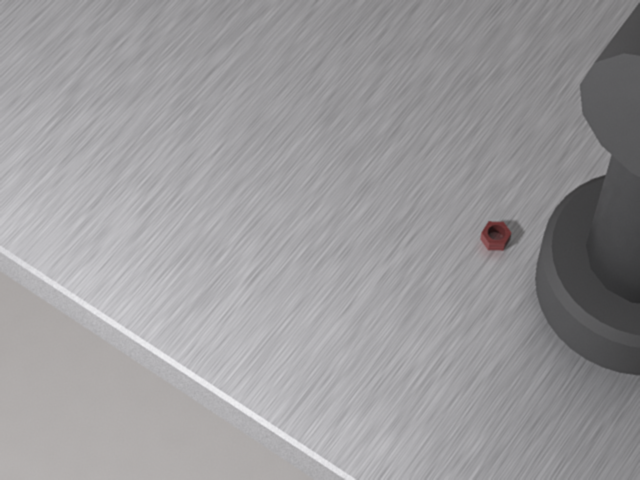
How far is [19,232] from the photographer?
76.1 centimetres

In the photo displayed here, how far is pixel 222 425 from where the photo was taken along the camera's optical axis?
4.898ft

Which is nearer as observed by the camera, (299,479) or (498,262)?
(498,262)

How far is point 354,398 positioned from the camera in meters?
0.71

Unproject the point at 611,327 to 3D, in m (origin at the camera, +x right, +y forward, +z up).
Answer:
(0.131, 0.692, -0.039)

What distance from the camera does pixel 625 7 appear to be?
83.3 cm

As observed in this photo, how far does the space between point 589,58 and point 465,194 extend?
0.11 metres

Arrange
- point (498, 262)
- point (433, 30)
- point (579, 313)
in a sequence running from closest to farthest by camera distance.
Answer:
1. point (579, 313)
2. point (498, 262)
3. point (433, 30)

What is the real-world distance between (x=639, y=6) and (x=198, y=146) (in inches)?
11.00

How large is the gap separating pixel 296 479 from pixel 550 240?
2.599 feet

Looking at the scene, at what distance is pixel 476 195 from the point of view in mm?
771

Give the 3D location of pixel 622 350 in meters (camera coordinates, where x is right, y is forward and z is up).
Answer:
(0.137, 0.697, -0.050)

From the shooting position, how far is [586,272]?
706 mm

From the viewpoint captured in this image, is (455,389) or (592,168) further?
(592,168)

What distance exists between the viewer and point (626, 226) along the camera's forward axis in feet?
2.15

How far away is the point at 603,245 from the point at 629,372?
6.8 cm

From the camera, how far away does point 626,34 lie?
566 millimetres
